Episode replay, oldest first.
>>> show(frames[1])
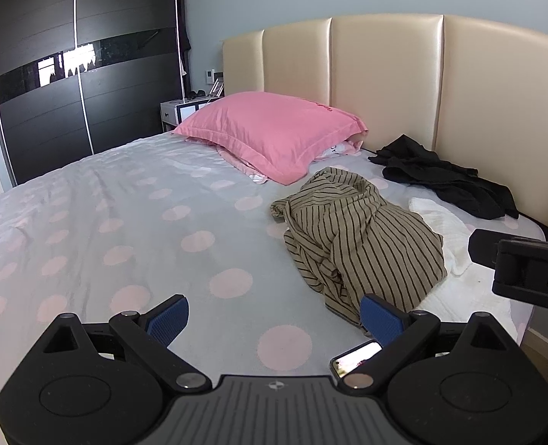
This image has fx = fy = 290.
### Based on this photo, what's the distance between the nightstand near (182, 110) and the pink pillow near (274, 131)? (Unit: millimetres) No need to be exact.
Roughly 1068 mm.

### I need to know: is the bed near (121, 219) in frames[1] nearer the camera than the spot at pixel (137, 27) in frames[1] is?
yes

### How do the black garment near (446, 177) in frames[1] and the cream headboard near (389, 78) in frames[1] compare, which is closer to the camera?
It looks like the black garment is nearer.

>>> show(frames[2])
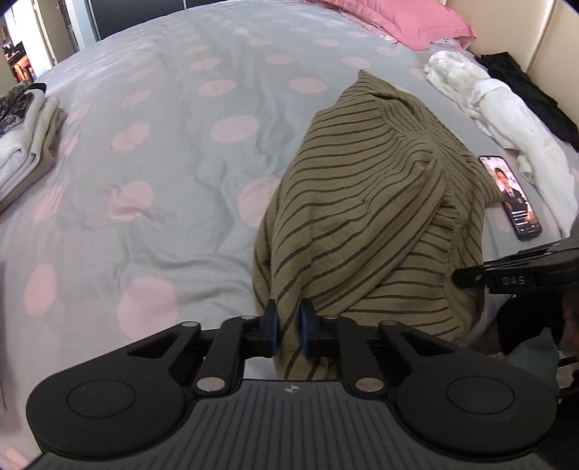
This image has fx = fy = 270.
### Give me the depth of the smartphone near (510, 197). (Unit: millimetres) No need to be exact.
Estimated at 312 mm.

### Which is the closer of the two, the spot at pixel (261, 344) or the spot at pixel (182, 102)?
The spot at pixel (261, 344) sits closer.

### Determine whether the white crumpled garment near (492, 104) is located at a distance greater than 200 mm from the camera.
yes

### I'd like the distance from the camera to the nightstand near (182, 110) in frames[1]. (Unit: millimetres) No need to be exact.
The depth is 1666 mm.

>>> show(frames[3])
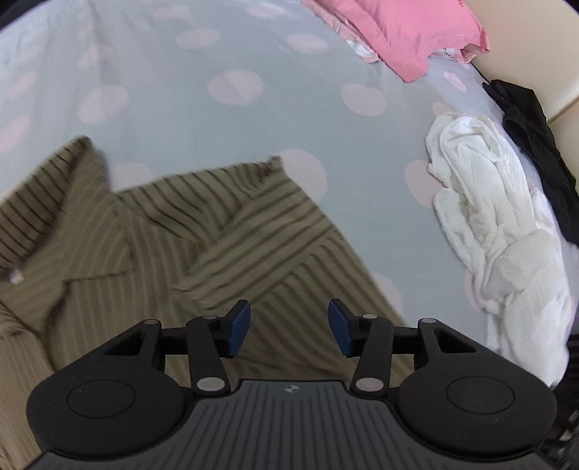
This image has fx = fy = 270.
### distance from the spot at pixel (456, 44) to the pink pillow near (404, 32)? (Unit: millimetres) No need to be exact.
Around 187 mm.

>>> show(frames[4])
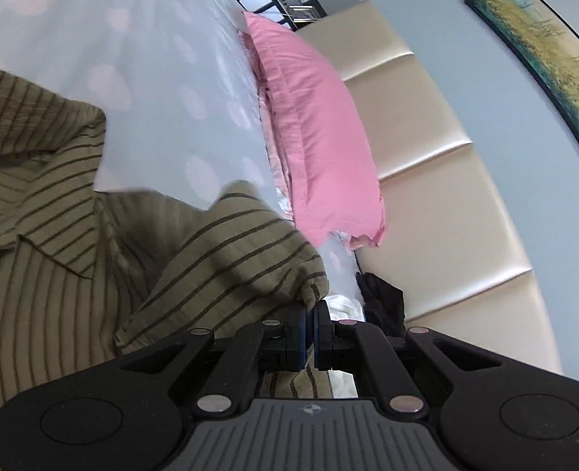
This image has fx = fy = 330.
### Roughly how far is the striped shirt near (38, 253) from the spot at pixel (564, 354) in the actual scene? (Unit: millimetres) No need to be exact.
It's about 1240 mm.

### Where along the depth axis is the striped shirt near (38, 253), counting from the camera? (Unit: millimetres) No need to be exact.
Roughly 172 mm.

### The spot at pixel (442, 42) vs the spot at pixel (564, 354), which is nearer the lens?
The spot at pixel (564, 354).

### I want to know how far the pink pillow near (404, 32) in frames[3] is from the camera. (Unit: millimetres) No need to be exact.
Somewhere near 373 mm.

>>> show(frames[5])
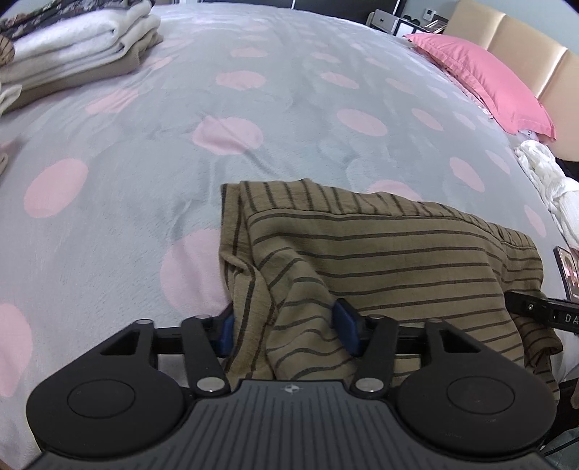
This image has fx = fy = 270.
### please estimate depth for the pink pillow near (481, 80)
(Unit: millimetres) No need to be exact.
Somewhere near 683 mm.

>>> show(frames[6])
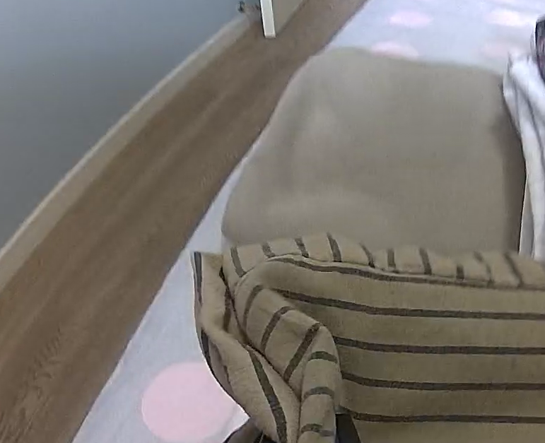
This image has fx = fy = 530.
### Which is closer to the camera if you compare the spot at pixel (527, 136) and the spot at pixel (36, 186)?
The spot at pixel (527, 136), it seems.

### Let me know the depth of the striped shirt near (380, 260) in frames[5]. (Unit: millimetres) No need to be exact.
147 mm, roughly.

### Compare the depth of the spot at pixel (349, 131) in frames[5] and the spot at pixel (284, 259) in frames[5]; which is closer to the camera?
It looks like the spot at pixel (284, 259) in frames[5] is nearer.

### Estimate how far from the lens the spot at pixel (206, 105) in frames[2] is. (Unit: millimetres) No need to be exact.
Its depth is about 396 mm.

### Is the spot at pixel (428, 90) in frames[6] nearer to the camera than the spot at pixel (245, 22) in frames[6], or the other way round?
Closer: the spot at pixel (428, 90) in frames[6]

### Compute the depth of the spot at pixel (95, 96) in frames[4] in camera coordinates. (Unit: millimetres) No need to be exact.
Looks like 271 mm.

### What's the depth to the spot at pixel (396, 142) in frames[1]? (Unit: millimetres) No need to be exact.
The spot at pixel (396, 142) in frames[1] sits about 843 mm away.

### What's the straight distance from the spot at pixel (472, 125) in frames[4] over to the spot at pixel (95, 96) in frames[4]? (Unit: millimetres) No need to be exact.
1163 mm

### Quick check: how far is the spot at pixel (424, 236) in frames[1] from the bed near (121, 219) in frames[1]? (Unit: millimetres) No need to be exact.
666 mm

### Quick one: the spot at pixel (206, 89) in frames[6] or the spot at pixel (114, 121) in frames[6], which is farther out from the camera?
The spot at pixel (206, 89) in frames[6] is the more distant one.

